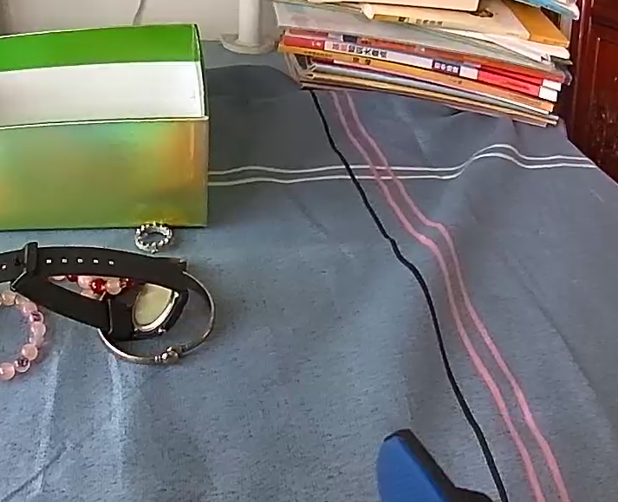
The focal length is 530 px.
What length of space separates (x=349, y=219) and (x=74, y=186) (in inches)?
6.78

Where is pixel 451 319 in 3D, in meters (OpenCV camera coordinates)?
(0.079, 0.035, 0.284)

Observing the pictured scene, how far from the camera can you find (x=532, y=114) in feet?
1.731

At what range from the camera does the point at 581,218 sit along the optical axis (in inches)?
15.80

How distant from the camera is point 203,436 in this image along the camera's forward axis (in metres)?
0.208

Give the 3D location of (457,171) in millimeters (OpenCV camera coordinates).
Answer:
(123, -64, 422)

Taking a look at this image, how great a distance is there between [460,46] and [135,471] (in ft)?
1.512

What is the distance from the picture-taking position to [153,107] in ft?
1.391

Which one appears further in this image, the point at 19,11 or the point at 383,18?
the point at 19,11

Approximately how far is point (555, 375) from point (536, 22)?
39.9 cm

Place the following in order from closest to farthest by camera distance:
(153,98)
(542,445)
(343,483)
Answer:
(343,483), (542,445), (153,98)

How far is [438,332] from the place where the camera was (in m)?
0.275

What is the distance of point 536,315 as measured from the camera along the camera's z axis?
0.993 feet

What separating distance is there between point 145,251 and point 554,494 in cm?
25.2

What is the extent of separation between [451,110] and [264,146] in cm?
21.4

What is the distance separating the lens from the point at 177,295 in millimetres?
238

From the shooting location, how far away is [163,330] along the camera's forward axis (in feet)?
0.793

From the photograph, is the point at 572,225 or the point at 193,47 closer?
the point at 572,225

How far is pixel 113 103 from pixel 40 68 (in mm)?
80

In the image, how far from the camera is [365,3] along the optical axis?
0.436 meters

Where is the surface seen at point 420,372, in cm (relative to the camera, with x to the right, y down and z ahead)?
(5.7, 5.7, 25.3)

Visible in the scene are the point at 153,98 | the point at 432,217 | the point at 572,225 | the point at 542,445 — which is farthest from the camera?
the point at 153,98

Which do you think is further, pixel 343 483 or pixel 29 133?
pixel 29 133
